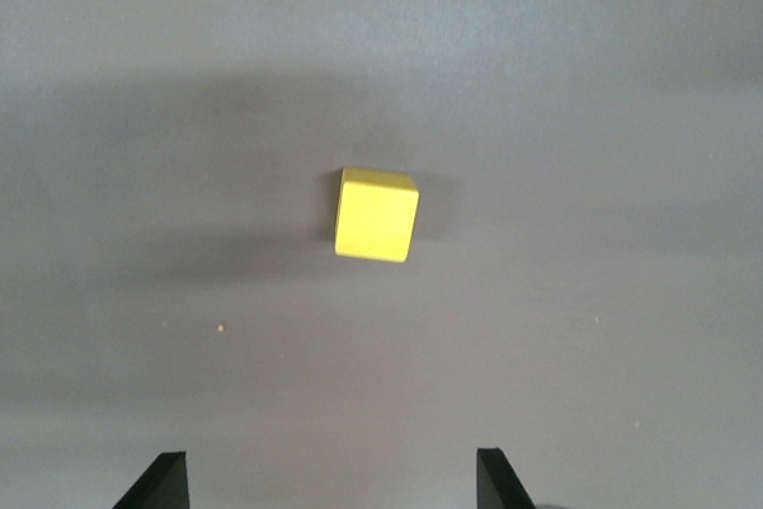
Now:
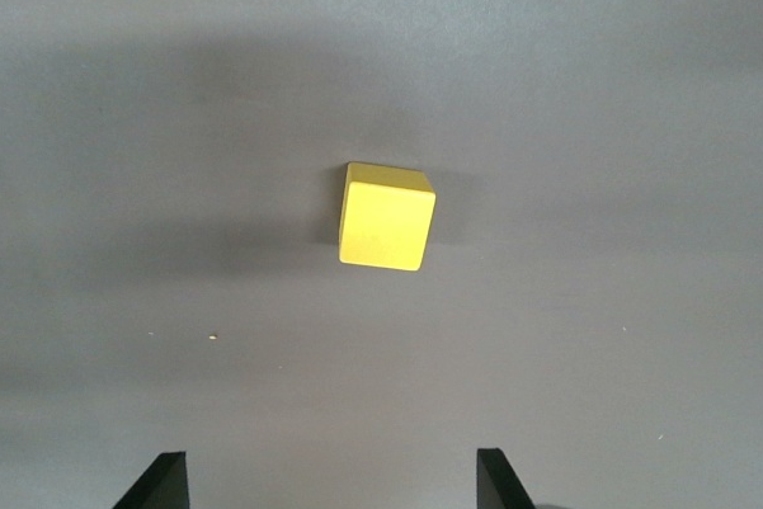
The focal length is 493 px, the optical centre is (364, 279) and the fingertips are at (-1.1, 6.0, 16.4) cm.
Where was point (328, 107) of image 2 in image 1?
[325, 119]
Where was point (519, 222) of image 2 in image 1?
[498, 221]
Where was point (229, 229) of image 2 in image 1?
[237, 229]
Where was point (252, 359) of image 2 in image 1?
[257, 353]
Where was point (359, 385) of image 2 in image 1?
[357, 376]
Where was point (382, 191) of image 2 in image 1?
[372, 189]
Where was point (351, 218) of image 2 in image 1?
[344, 215]
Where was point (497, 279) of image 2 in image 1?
[479, 273]
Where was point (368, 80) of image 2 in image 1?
[360, 96]
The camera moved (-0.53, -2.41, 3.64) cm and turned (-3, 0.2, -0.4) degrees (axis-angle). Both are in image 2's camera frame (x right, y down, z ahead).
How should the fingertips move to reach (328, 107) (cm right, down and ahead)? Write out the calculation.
In image 1: (325, 119)
Lens distortion: small
With the camera's turn undone = (325, 119) rotated by (3, -0.2, 0.4) degrees = (324, 90)
Shift in y = 90 - 107 = -17 px
Pixels from centre = 90 - 279 = -189 px
Depth = (focal length * move down - pixels from centre * move ahead) / shift = (493 * (-2.41) - (-189) * 3.64) / (-17) = (-1188.13 - (-687.96)) / (-17) = -500.17 / (-17) = 29.4 cm
Right of the camera = (x - centre x) * depth / focal length = (328 - 364) * 29.4 / 493 = -2.1 cm
Down from the camera = (y - centre y) * depth / focal length = (107 - 279) * 29.4 / 493 = -10.3 cm
From the fingertips = (right, down, depth) - fingertips = (-2.1, -10.3, 29.4) - (-1.1, 6.0, 16.4) = (-1.0, -16.3, 13.0) cm
Between the fingers? no
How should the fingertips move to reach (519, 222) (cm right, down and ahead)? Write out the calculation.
In image 1: (498, 221)
Lens distortion: small
With the camera's turn undone = (498, 221) rotated by (3, -0.2, 0.4) degrees = (498, 196)
Shift in y = 196 - 222 = -26 px
Pixels from centre = 196 - 279 = -83 px
Depth = (focal length * move down - pixels from centre * move ahead) / shift = (493 * (-2.41) - (-83) * 3.64) / (-26) = (-1188.13 - (-302.12)) / (-26) = -886.01 / (-26) = 34.1 cm
Right of the camera = (x - centre x) * depth / focal length = (519 - 364) * 34.1 / 493 = 10.7 cm
Down from the camera = (y - centre y) * depth / focal length = (222 - 279) * 34.1 / 493 = -3.9 cm
From the fingertips = (right, down, depth) - fingertips = (10.7, -3.9, 34.1) - (-1.1, 6.0, 16.4) = (11.8, -9.9, 17.7) cm
Between the fingers? no
